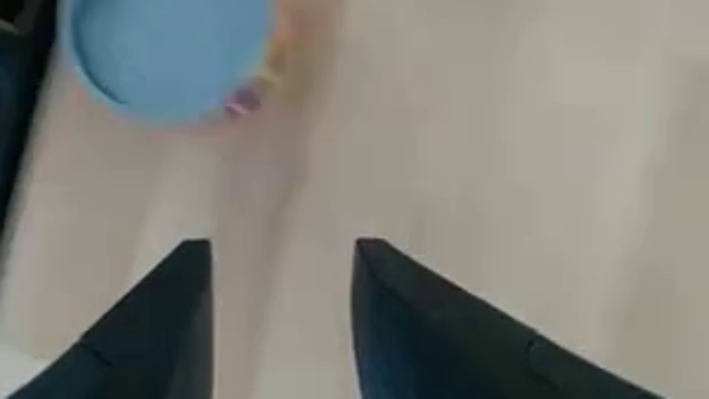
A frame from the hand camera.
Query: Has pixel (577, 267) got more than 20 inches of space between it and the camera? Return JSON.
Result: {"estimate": false}
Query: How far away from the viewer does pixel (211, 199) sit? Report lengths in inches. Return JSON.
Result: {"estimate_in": 9.7}
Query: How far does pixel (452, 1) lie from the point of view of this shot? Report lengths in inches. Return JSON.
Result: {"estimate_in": 9.4}
